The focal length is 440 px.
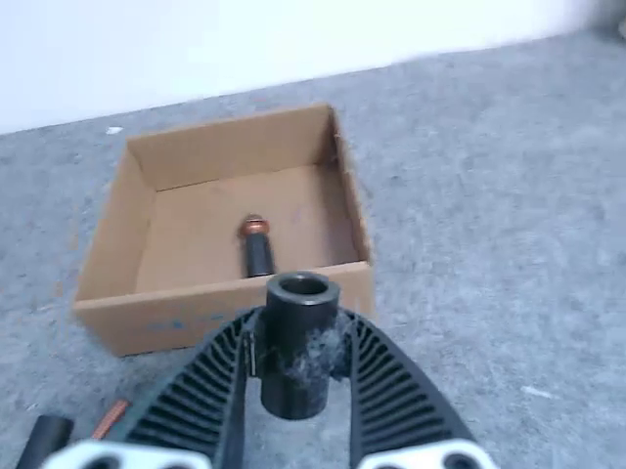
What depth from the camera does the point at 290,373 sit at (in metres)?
0.112

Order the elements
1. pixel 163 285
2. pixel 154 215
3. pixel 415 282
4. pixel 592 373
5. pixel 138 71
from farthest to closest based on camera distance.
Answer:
pixel 138 71
pixel 154 215
pixel 163 285
pixel 415 282
pixel 592 373

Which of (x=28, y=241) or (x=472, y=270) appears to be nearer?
(x=472, y=270)

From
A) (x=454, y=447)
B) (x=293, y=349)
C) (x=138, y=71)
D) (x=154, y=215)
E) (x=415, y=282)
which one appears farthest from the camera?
(x=138, y=71)

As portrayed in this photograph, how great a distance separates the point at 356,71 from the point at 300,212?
0.665 ft

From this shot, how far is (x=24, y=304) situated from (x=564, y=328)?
0.333 m

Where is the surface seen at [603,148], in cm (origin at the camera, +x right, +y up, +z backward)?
(20.3, 6.3, -32.1)

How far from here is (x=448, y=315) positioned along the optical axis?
0.248 meters

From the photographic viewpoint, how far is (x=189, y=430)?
8.2 cm

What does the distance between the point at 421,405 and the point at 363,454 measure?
0.053 ft

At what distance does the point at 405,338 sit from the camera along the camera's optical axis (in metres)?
0.242

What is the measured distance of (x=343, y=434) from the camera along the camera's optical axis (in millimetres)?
213

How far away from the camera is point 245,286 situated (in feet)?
0.703

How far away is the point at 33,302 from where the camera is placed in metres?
0.295

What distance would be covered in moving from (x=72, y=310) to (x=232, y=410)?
6.61 inches

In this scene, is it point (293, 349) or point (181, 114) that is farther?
point (181, 114)

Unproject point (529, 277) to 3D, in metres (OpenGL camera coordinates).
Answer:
(0.119, -0.025, -0.258)

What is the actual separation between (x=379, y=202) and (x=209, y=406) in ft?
0.791

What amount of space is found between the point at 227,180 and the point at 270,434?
0.199 m

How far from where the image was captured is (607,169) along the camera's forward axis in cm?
30.6

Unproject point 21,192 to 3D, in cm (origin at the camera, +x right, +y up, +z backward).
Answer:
(-26.1, 3.6, -38.0)

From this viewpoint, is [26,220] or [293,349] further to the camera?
[26,220]

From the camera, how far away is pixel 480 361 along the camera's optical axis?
0.750ft
